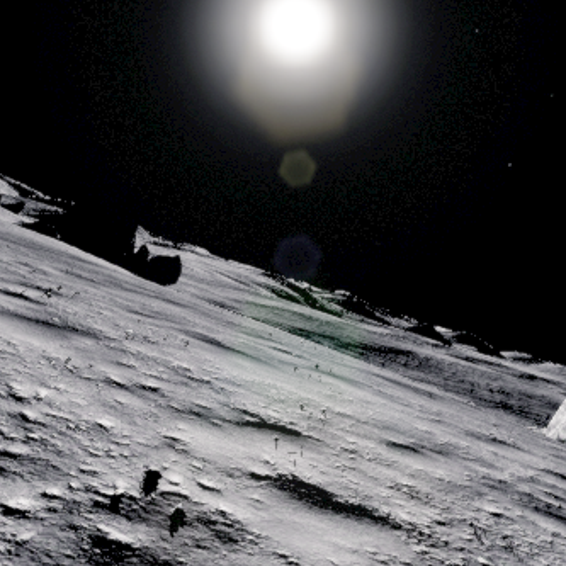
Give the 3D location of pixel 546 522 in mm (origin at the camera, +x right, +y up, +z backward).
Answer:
(1718, -1527, -3737)

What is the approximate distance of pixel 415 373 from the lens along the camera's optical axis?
6484cm

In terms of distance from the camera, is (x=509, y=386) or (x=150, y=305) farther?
(x=509, y=386)

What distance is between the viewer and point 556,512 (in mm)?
4122

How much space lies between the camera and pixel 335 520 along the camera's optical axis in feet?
8.35

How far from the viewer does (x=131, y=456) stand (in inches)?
98.1

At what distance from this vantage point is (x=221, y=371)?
5234 mm

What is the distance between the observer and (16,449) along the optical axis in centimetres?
218

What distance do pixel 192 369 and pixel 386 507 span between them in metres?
2.34

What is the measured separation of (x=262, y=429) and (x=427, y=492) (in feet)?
3.54

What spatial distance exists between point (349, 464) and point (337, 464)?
0.13 m

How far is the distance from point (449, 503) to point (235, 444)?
1.34m

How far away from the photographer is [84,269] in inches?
448

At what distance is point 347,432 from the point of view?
444 cm

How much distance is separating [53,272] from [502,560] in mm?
7999

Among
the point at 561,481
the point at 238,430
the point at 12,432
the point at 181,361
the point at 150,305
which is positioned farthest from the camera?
the point at 150,305

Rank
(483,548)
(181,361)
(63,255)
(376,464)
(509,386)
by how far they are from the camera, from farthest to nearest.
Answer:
1. (509,386)
2. (63,255)
3. (181,361)
4. (376,464)
5. (483,548)

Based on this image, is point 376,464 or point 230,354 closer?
point 376,464

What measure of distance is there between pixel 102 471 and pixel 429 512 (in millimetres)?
1795

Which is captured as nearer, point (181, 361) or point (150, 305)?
point (181, 361)

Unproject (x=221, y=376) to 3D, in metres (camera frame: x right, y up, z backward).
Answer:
(-0.53, -0.80, -5.00)

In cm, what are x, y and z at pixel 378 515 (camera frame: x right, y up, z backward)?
(47, -110, -279)

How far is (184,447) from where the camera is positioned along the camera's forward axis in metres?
2.83
